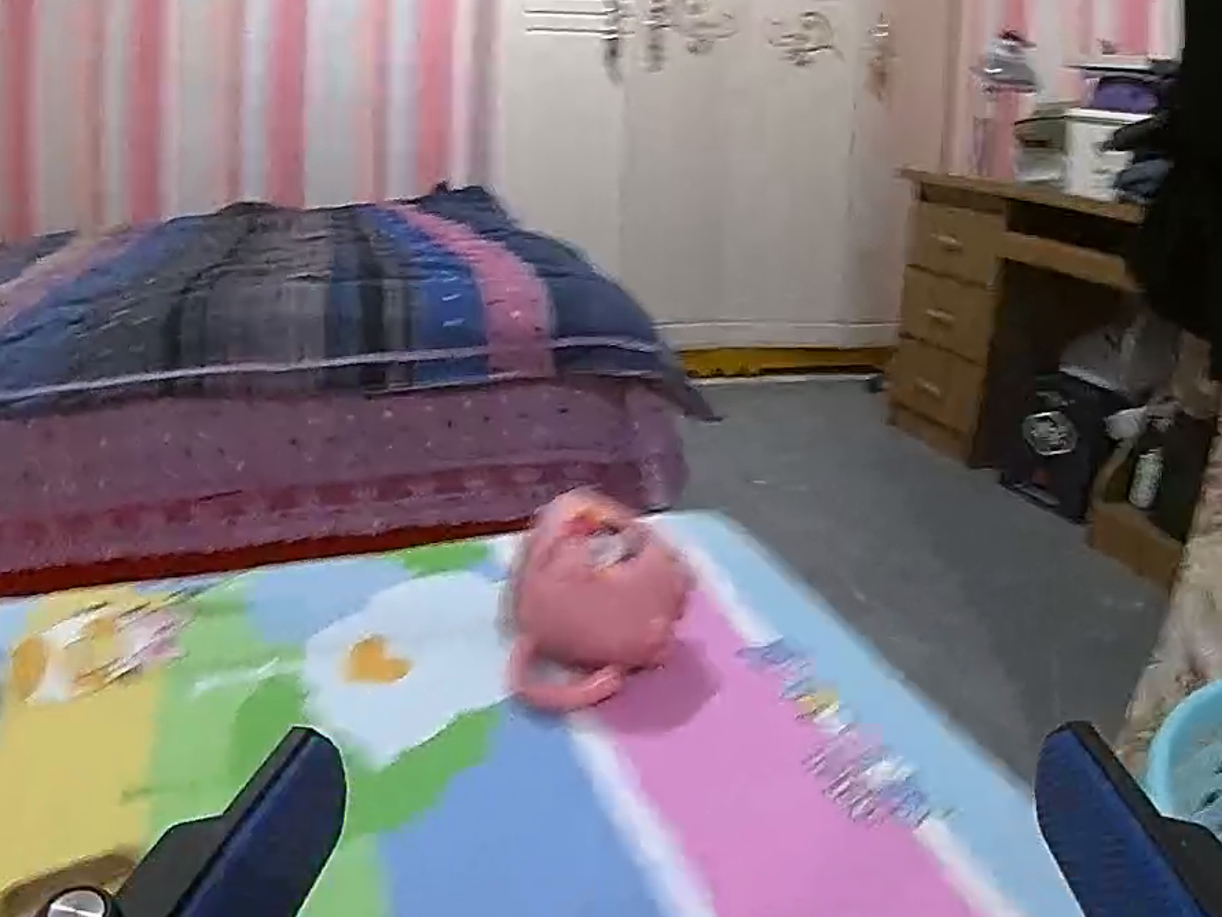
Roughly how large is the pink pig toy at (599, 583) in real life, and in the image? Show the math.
Real size ≈ 9.9 cm
Edge pixels: (547, 710), (630, 512)
Apparent size = sqrt((630 - 547)^2 + (710 - 512)^2) = 215 px
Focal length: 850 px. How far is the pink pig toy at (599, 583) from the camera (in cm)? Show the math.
Depth = focal length * real size / apparent size = 850 * 9.9 / 215 = 39.1 cm
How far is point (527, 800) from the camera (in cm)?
32.3
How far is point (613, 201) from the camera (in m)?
2.434
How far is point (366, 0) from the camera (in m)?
2.416
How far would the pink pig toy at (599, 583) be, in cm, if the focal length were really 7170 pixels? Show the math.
Depth = focal length * real size / apparent size = 7170 * 9.9 / 215 = 330.2 cm
